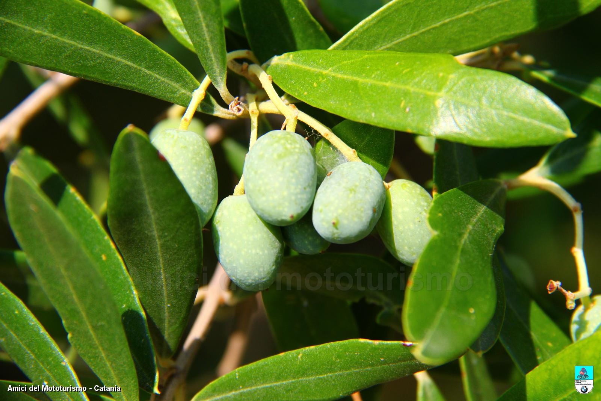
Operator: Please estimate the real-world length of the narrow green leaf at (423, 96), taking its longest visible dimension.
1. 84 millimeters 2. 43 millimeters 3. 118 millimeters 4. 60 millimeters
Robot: 4.
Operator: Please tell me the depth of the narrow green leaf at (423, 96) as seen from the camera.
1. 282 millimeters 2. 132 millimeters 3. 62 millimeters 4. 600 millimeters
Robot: 2.
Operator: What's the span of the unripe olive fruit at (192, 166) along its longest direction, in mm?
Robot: 19 millimeters.
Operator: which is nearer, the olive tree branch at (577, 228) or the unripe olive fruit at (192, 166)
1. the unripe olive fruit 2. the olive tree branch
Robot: 1.
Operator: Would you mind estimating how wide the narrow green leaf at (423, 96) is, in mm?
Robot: 15 millimeters.
